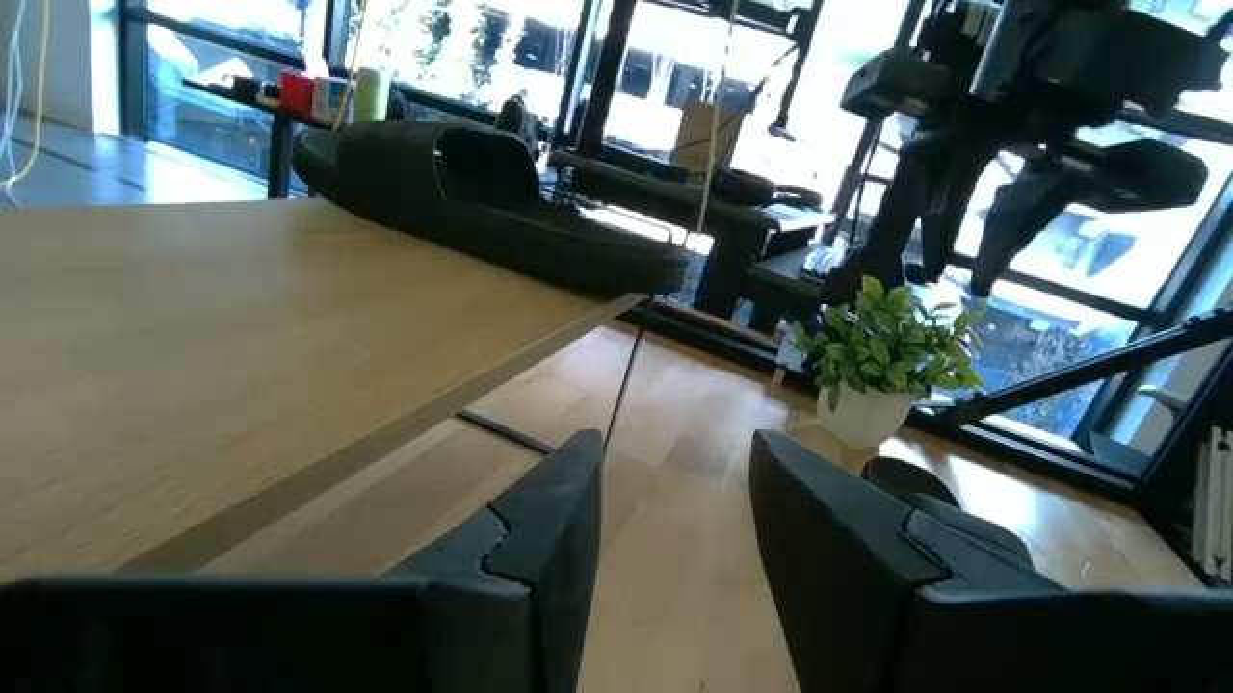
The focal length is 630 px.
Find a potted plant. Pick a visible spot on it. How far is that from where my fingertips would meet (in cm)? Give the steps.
Where the fingertips would meet: at (680, 462), depth ≈ 11.0 cm
Potted plant: at (889, 353), depth ≈ 57.8 cm
Forward = object depth − fingertip depth = 57.8 − 11.0 = 46.8 cm
Right of the fingertips ≈ 23.8 cm
Down from the fingertips ≈ -2.0 cm
Distance = √(forward² + right² + down²) = √(46.8² + 23.8² + (-2.0)²) = 52.5 cm
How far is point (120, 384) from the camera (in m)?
0.161
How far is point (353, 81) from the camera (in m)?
2.198
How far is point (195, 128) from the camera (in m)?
3.573
